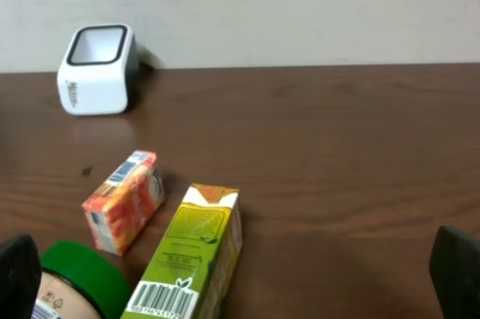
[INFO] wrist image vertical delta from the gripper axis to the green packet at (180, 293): down 0.098 m
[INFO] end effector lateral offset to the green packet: left 0.026 m
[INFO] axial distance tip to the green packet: 0.079 m
